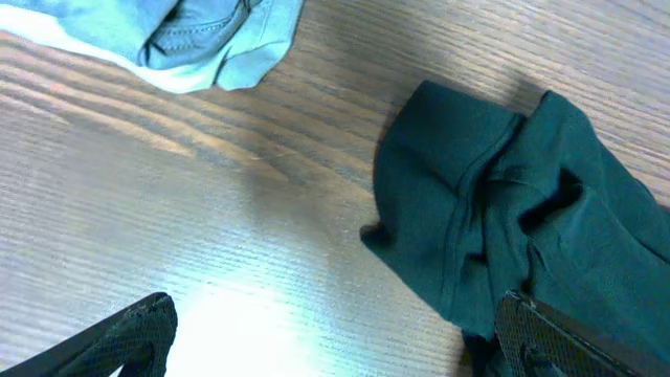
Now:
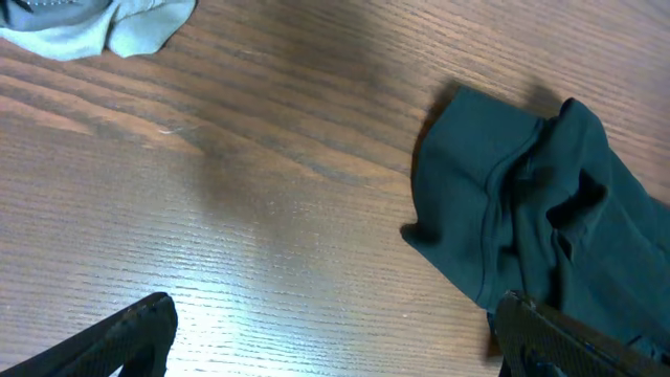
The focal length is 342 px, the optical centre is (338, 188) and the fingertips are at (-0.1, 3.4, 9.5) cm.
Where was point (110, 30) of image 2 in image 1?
[220, 68]
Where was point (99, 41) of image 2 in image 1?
[211, 77]
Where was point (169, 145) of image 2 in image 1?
[257, 170]
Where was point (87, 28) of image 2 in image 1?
[202, 66]
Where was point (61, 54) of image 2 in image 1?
[178, 88]
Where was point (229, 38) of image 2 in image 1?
[318, 74]
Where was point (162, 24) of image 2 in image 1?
[262, 62]
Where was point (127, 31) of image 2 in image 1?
[233, 68]
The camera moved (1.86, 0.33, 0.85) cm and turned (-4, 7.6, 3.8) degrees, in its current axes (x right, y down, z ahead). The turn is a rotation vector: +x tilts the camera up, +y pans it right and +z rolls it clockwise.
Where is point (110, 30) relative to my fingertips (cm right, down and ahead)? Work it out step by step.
In image 1: (220, 68)
Lens distortion: small
With the camera's turn undone = (220, 68) rotated by (4, -7.6, -3.8) degrees = (153, 43)
Disparity in x = 153 - 110 = 43 px
Pixels from centre = 153 - 338 = -185 px
Depth = (focal length * move right - pixels from centre * move ahead) / disparity = (342 * 1.86 - (-185) * 0.85) / 43 = (636.12 - (-157.25)) / 43 = 793.37 / 43 = 18.5 cm
Right of the camera ~ -12.6 cm
Down from the camera ~ -8.6 cm
Offset = (right, down, depth) - fingertips = (-12.6, -8.6, 18.5) - (-0.1, 3.4, 9.5) = (-12.5, -12.0, 9.0) cm
Between the fingers? no
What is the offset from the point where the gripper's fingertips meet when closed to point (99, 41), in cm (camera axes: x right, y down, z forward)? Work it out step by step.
In image 1: (211, 77)
Lens distortion: small
With the camera's turn undone = (211, 77) rotated by (4, -7.6, -3.8) degrees = (143, 53)
Disparity in x = 143 - 99 = 44 px
Pixels from centre = 143 - 338 = -195 px
Depth = (focal length * move right - pixels from centre * move ahead) / disparity = (342 * 1.86 - (-195) * 0.85) / 44 = (636.12 - (-165.75)) / 44 = 801.87 / 44 = 18.2 cm
Right of the camera ~ -12.9 cm
Down from the camera ~ -8.0 cm
Offset = (right, down, depth) - fingertips = (-12.9, -8.0, 18.2) - (-0.1, 3.4, 9.5) = (-12.8, -11.4, 8.7) cm
Between the fingers? no
